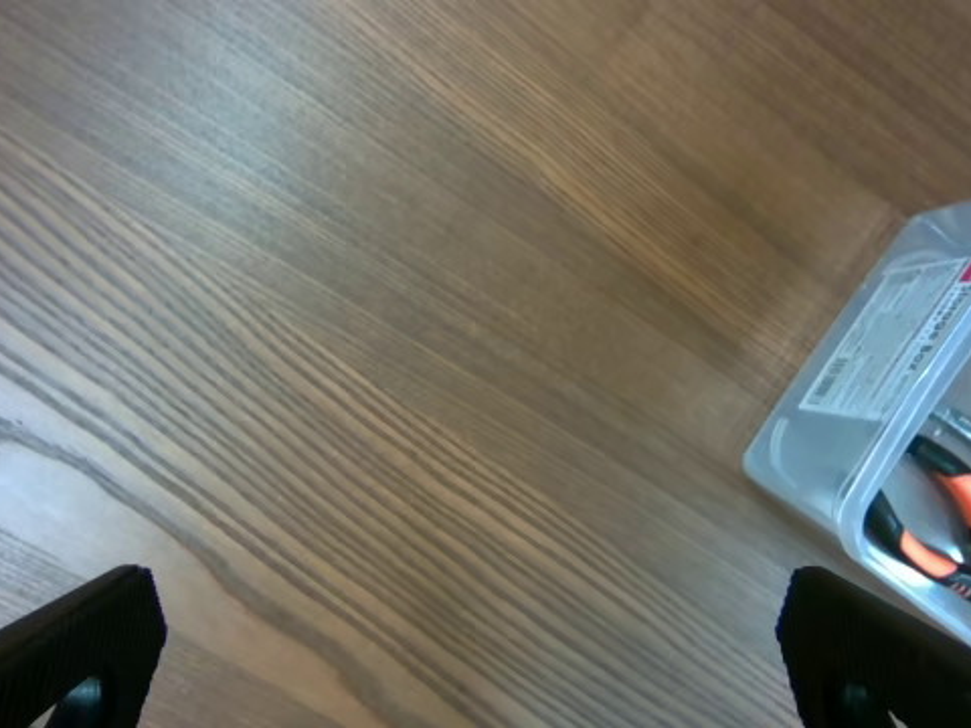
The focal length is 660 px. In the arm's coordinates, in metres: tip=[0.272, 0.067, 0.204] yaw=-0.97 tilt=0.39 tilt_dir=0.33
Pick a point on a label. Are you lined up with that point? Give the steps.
Label: pixel (887, 350)
Spot straight below the gripper: (420, 402)
Offset right in the image: about 0.187 m
Offset up in the image: about 0.029 m
Image right, in the arm's axes = (cos(yaw), sin(yaw)) = (cos(-0.97), sin(-0.97)) = (0.565, -0.825)
Image up, in the arm's axes = (-sin(yaw), cos(yaw)) = (0.825, 0.565)
Move = offset right * image right + offset up * image up = 0.187 * (0.565, -0.825) + 0.029 * (0.825, 0.565) = (0.130, -0.138) m
Target = tip + move = (0.272, 0.067) + (0.130, -0.138) = (0.402, -0.071) m
Distance to move = sqrt(0.130^2 + (-0.138)^2) = 0.190 m
Lined up (within 0.02 m)? 0.190 >= 0.02, so no
